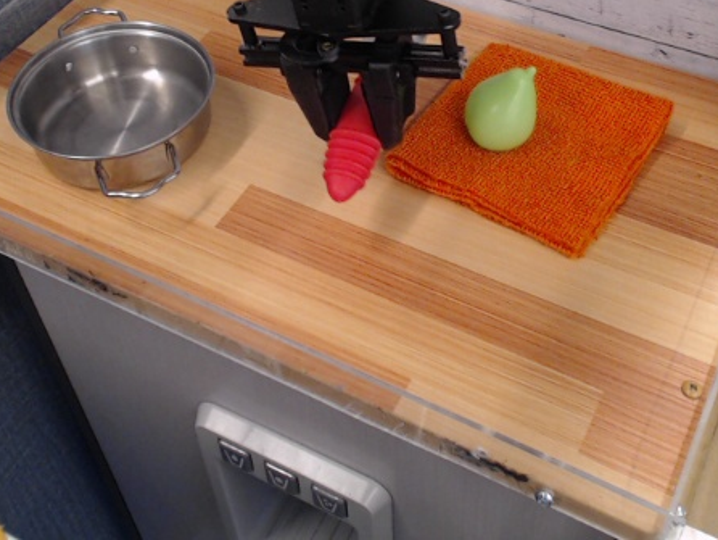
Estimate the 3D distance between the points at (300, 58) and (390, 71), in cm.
4.1
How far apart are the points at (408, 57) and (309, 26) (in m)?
0.042
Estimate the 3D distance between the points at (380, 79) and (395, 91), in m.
0.008
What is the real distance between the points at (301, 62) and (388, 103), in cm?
4.1
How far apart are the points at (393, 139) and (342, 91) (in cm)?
3.8
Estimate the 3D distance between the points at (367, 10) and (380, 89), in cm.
3.4
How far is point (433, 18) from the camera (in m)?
0.389
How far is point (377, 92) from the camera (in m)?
0.409
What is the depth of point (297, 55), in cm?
41.2
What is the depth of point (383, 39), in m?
0.403
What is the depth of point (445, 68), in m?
0.400
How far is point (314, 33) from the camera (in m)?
0.398
